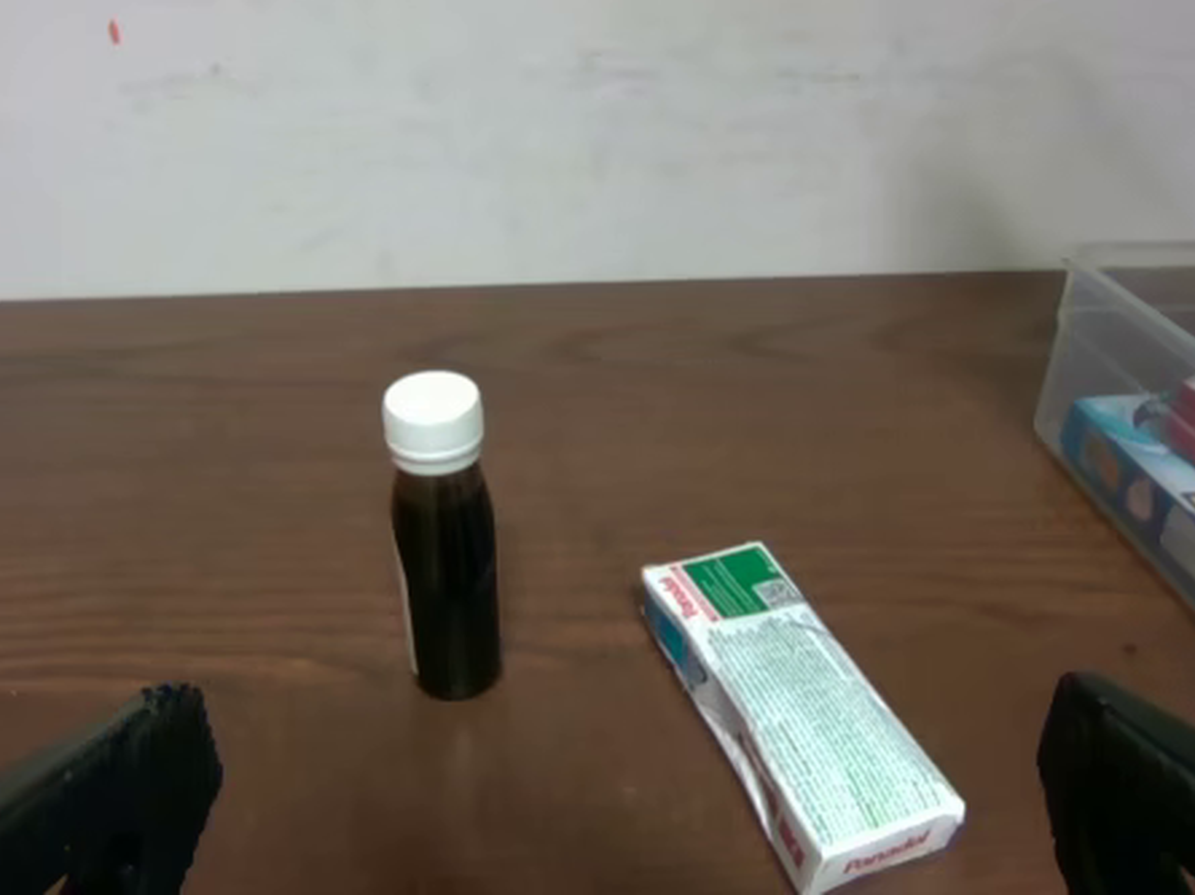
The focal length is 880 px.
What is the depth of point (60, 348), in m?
0.528
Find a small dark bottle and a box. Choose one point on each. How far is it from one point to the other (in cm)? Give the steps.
Small dark bottle: at (431, 409), depth ≈ 25.7 cm
Box: at (860, 810), depth ≈ 24.1 cm
Gap across the image ≈ 16.5 cm
Depth gap = 25.7 − 24.1 = 1.6 cm
Distance = √(gap across the image² + depth gap²) = √(16.5² + 1.6²) = 16.6 cm
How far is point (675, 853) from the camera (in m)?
0.258
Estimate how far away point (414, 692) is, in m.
0.309
